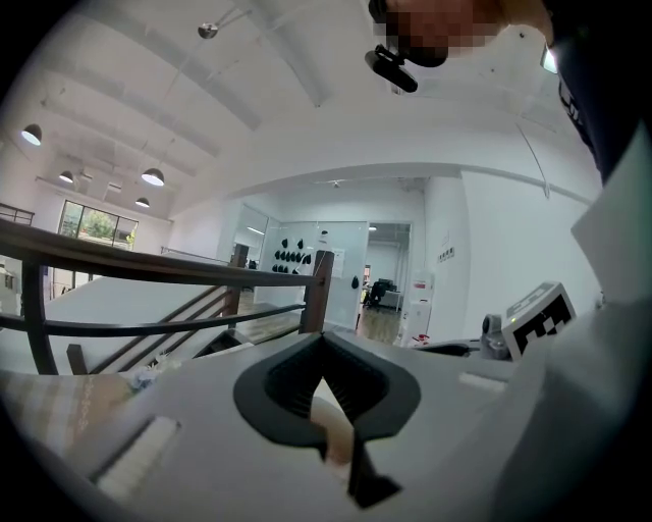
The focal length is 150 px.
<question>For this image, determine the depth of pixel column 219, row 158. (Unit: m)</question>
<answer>about 2.945 m</answer>
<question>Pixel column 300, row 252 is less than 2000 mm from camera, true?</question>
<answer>no</answer>
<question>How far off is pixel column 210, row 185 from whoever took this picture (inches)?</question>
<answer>about 112.7 in</answer>
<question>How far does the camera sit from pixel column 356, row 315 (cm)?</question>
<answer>about 315.6 cm</answer>
